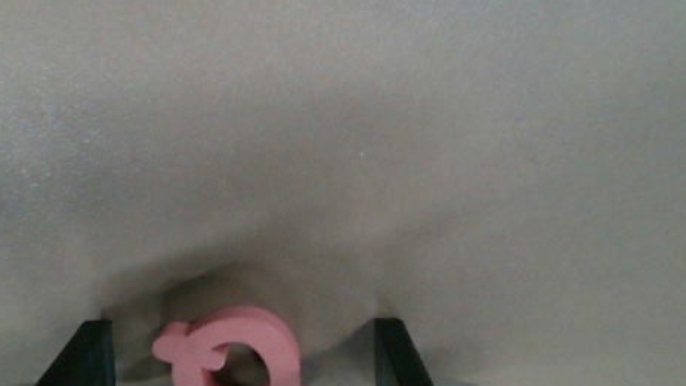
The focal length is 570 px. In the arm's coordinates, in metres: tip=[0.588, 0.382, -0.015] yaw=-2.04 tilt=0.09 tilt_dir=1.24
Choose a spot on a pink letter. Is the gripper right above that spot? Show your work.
Pink letter: at (234, 367)
Spot straight below the gripper: (243, 339)
Offset right in the picture ~ -0.001 m
Offset up in the picture ~ -0.002 m
Picture right, in the arm's axes = (cos(yaw), sin(yaw)) = (cos(-2.04), sin(-2.04)) = (-0.452, -0.892)
Picture up, in the arm's axes = (-sin(yaw), cos(yaw)) = (0.892, -0.452)
Move = offset right * picture right + offset up * picture up = -0.001 * (-0.452, -0.892) + (-0.002) * (0.892, -0.452) = (-0.001, 0.002) m
Target = tip + move = (0.588, 0.382) + (-0.001, 0.002) = (0.587, 0.384) m
Distance to move = sqrt((-0.001)**2 + 0.002**2) = 0.002 m
Lined up (within 0.02 m)? 0.002 < 0.02, so yes
